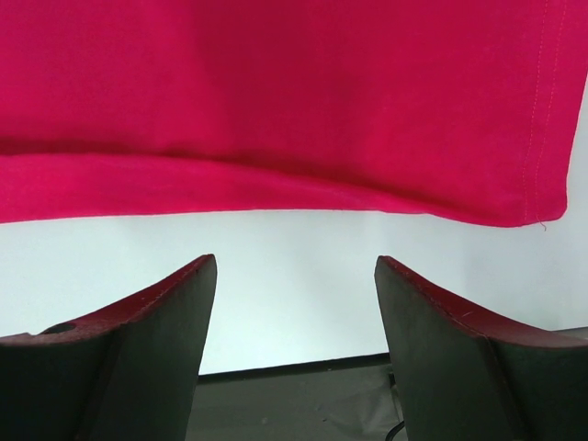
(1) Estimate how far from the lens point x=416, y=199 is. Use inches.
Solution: 8.0 inches
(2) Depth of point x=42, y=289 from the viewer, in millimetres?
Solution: 280 millimetres
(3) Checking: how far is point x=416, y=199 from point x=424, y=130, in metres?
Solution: 0.039 metres
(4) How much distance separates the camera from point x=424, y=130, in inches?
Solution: 7.2 inches
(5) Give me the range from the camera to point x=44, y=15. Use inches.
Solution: 6.8 inches
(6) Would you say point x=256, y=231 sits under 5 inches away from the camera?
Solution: no
